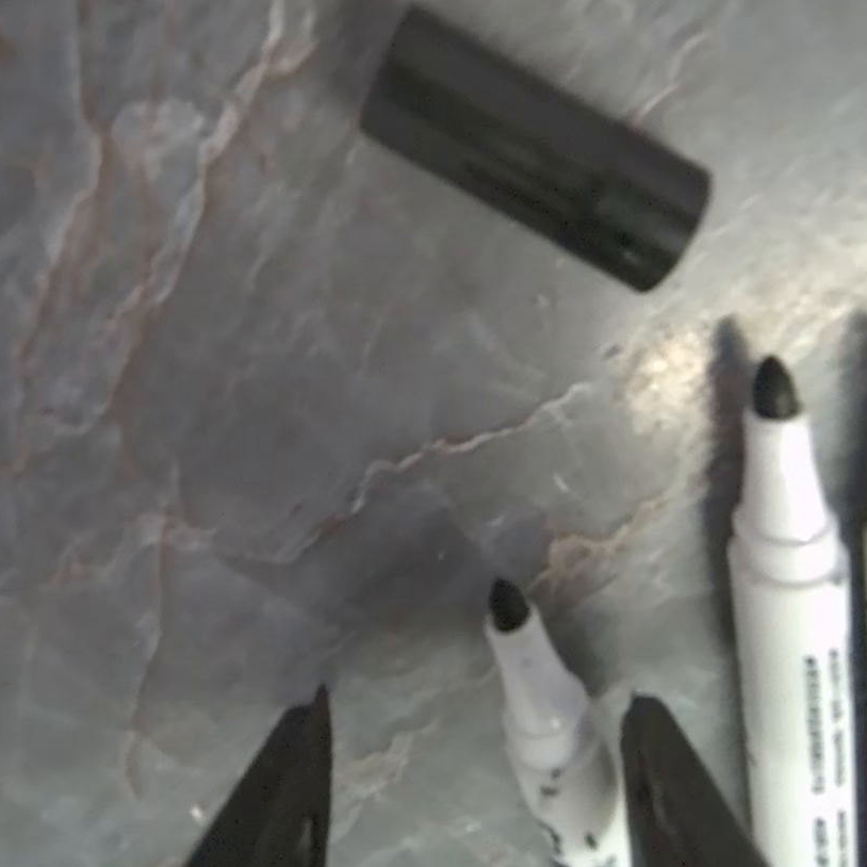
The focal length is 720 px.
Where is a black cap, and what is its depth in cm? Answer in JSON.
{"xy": [500, 133], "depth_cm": 7.2}
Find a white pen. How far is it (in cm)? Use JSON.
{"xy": [565, 764], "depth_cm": 9.2}
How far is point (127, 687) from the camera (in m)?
0.10
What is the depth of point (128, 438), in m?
0.09
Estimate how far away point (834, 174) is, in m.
0.08
